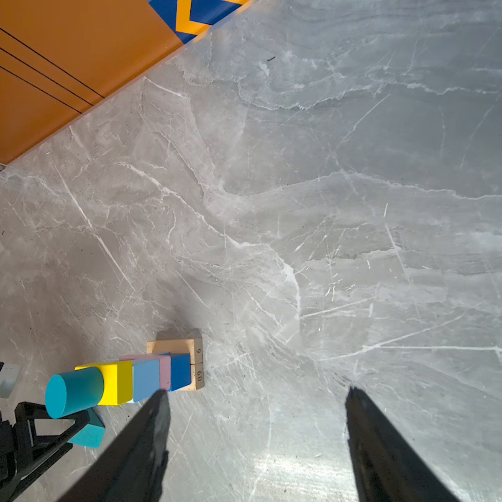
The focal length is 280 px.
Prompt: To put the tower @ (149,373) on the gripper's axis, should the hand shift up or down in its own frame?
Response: It's down in the gripper's frame.

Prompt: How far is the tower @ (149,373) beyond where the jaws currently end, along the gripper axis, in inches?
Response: The tower @ (149,373): 4.7 inches.

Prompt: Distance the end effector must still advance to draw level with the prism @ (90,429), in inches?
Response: Estimated 6.7 inches.

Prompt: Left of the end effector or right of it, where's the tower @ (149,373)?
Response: Looks like left.

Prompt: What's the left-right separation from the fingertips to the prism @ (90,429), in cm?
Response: Close to 21.9 centimetres left.

